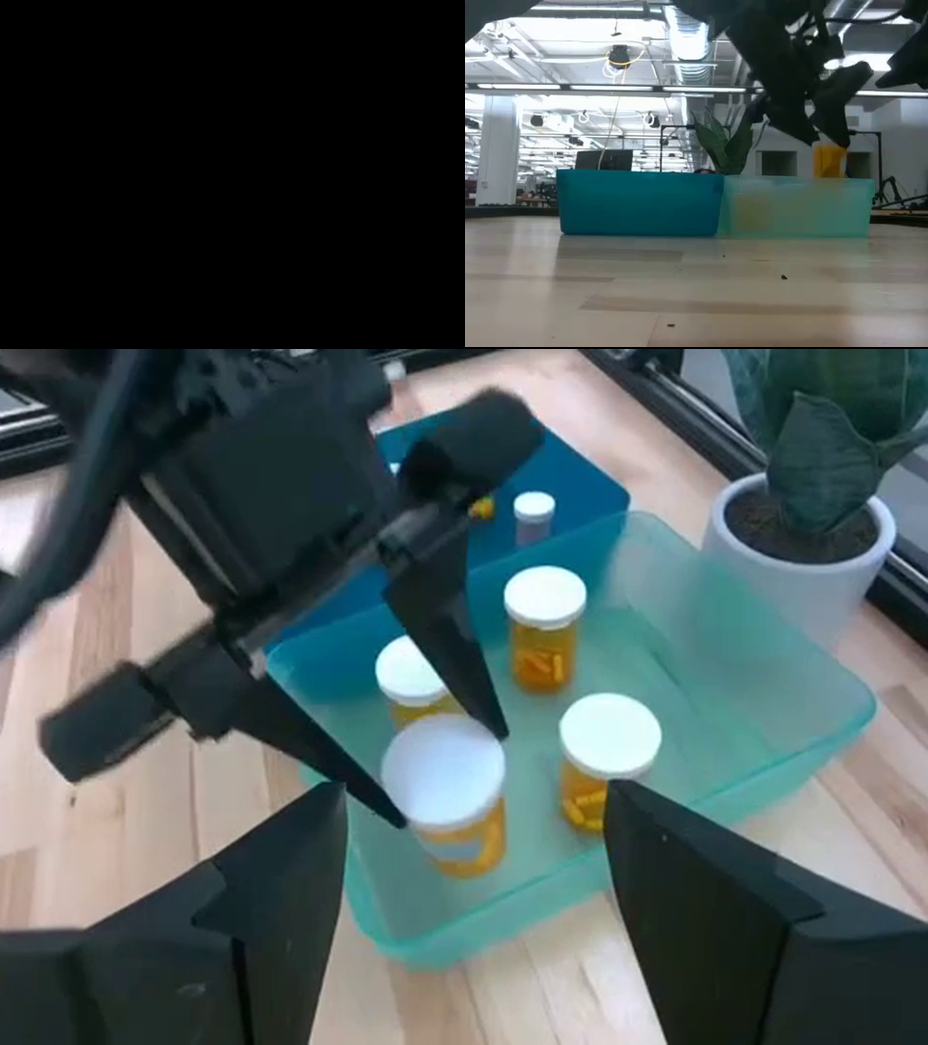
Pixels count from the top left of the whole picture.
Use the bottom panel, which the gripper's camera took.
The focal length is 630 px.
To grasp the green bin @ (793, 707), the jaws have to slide right.
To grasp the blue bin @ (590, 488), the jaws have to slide right.
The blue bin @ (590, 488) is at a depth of 0.44 metres.
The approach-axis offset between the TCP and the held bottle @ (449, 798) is 0.10 metres.
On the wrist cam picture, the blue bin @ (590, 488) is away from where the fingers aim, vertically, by 0.04 metres up.
